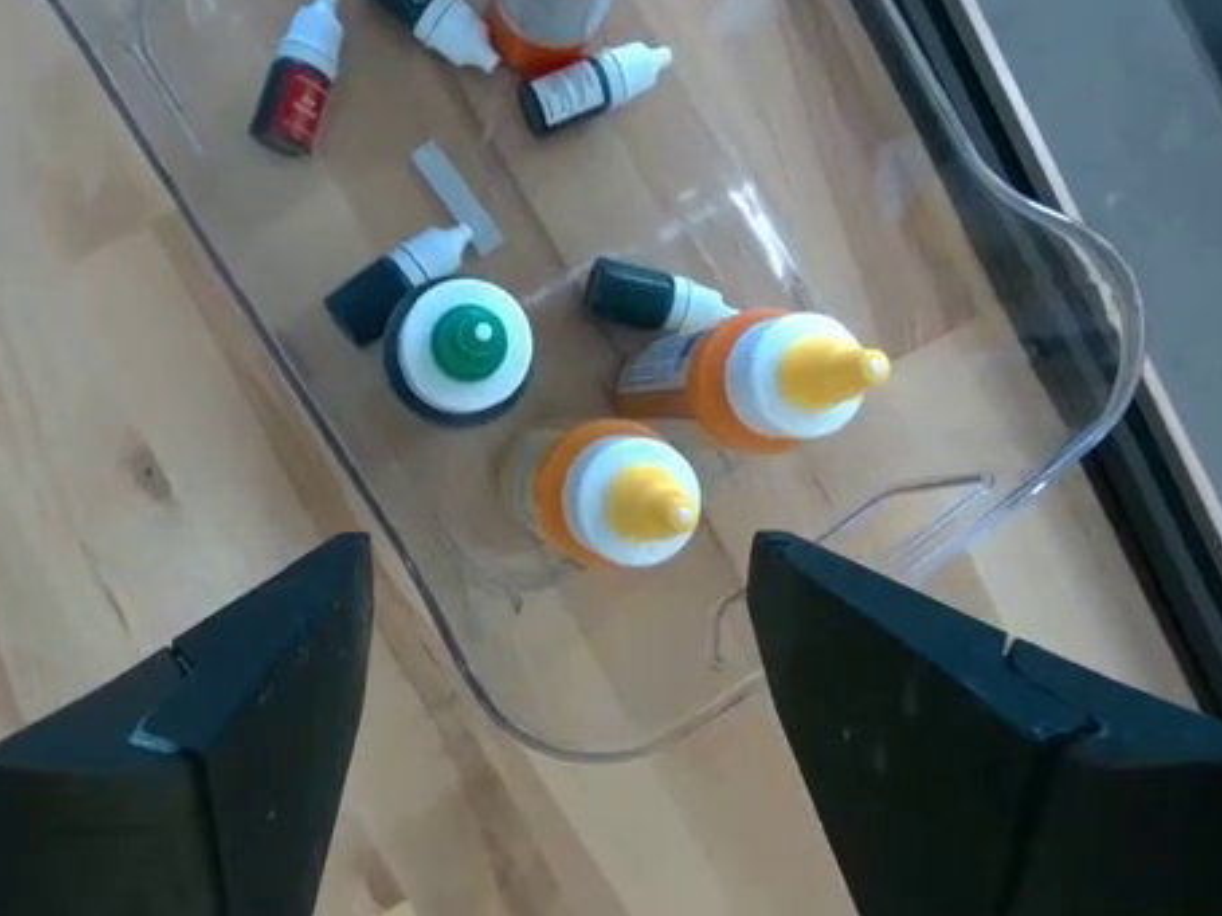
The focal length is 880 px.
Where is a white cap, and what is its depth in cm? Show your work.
Pixel: (452, 30)
Opposite edges: (427, 7), (498, 60)
Span in pixels = sqrt((498 - 427)^2 + (60 - 7)^2) = 89 px
Physical span ≈ 2.6 cm
Distance = focal length * physical span / span in pixels = 880 * 2.6 / 89 = 25.7 cm
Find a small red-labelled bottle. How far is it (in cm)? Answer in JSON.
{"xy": [307, 55], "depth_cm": 25.2}
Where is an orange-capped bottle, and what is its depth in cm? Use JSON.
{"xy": [565, 1], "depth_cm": 22.9}
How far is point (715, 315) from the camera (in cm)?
27.2
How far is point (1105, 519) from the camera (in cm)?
30.8
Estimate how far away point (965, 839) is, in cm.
6.7
